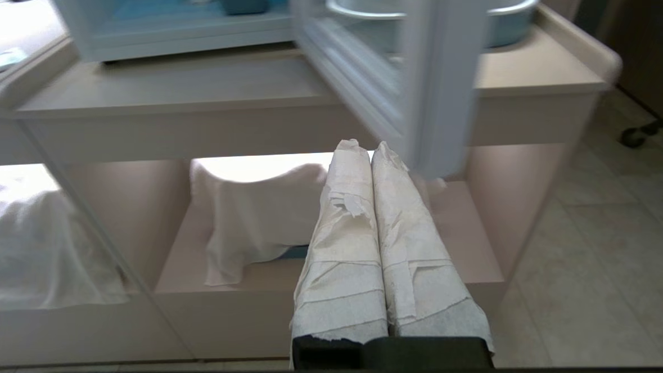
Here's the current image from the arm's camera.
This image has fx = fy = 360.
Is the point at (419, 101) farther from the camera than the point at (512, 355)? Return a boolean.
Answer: false
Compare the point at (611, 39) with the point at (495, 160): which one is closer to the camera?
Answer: the point at (495, 160)
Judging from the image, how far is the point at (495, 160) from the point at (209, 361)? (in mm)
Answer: 988 millimeters
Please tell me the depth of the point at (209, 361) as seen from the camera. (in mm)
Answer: 1105 millimeters
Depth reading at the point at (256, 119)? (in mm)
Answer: 521 millimeters
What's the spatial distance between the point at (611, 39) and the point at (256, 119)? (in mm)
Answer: 2455 millimeters
